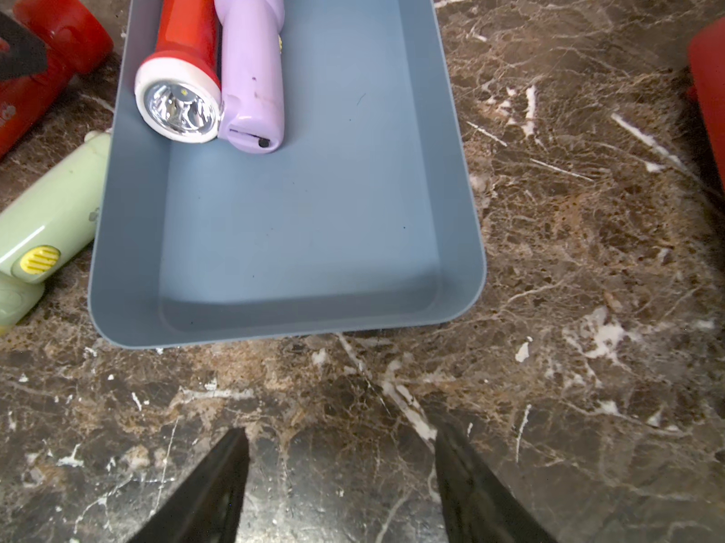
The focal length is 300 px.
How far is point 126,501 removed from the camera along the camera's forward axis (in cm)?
14.9

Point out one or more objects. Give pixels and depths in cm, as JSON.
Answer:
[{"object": "blue-grey storage box", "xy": [307, 211], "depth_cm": 19.1}]

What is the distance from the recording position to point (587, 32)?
0.24 metres

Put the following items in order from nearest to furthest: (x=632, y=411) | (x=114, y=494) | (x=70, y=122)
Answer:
(x=114, y=494), (x=632, y=411), (x=70, y=122)

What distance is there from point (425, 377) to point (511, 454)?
55 millimetres

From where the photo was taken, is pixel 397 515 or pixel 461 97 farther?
pixel 461 97

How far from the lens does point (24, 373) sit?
0.16 m

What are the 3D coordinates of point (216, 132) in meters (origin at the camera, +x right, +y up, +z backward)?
(-0.096, 0.084, -0.191)

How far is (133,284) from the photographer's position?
15.7 cm

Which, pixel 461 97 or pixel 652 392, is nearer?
pixel 652 392

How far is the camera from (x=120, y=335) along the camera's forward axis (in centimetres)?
13.6

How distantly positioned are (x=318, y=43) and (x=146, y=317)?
8.37 inches

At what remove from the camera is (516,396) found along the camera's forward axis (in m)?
0.17

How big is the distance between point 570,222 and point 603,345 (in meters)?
0.07

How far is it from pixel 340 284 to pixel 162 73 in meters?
0.14

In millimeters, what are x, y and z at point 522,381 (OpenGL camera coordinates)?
(86, -56, -173)

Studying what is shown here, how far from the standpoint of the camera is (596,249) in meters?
0.19

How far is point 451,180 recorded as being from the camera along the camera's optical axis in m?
0.17
